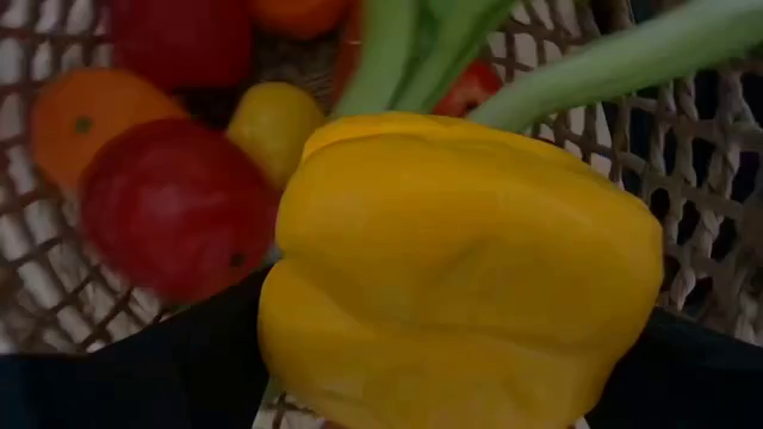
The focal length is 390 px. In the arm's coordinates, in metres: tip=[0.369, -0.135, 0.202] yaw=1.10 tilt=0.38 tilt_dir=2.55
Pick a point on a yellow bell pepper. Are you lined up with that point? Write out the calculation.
Yellow bell pepper: at (465, 262)
Going straight down, the gripper lands at: (420, 285)
Offset right in the image ~ 0.000 m
Offset up in the image ~ 0.010 m
Image right, in the arm's axes = (cos(yaw), sin(yaw)) = (cos(1.10), sin(1.10)) = (0.454, 0.891)
Image up, in the arm's axes = (-sin(yaw), cos(yaw)) = (-0.891, 0.454)
Move = offset right * image right + offset up * image up = 0.000 * (0.454, 0.891) + 0.010 * (-0.891, 0.454) = (-0.009, 0.005) m
New position = tip + move = (0.369, -0.135) + (-0.009, 0.005) = (0.360, -0.130) m
Length of the move = sqrt((-0.009)**2 + 0.005**2) = 0.010 m
Lined up (within 0.02 m)? 0.010 < 0.02, so yes
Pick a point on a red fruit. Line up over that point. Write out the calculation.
Red fruit: at (173, 203)
Going straight down, the gripper lands at: (420, 285)
Offset right in the image ~ -0.089 m
Offset up in the image ~ 0.027 m
Image right, in the arm's axes = (cos(yaw), sin(yaw)) = (cos(1.10), sin(1.10)) = (0.454, 0.891)
Image up, in the arm's axes = (-sin(yaw), cos(yaw)) = (-0.891, 0.454)
Move = offset right * image right + offset up * image up = -0.089 * (0.454, 0.891) + 0.027 * (-0.891, 0.454) = (-0.064, -0.067) m
New position = tip + move = (0.369, -0.135) + (-0.064, -0.067) = (0.305, -0.202) m
Length of the move = sqrt((-0.064)**2 + (-0.067)**2) = 0.093 m
Lined up before moving (within 0.02 m)? 0.093 >= 0.02, so no
